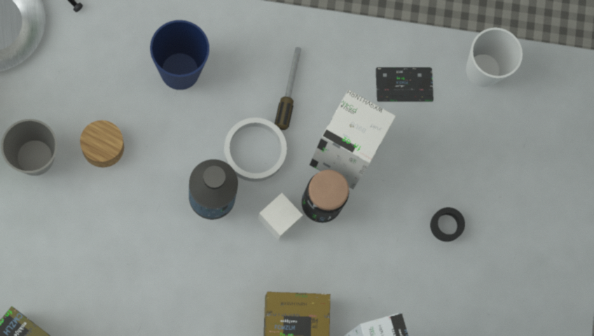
The cylinder located at (101, 143) — depth? Roughly is fine.
Answer: Around 1.9 m
How far is the spot at (576, 274) from the spot at (325, 320)? Roughly is fine.
Answer: Around 0.4 m
How far off is the spot at (325, 320) from whoever took this picture? Roughly is fine.
Answer: Around 1.9 m
Using depth, how far is the cylinder located at (101, 143) from the card located at (404, 85)? Roughly is fine.
Answer: Around 0.5 m
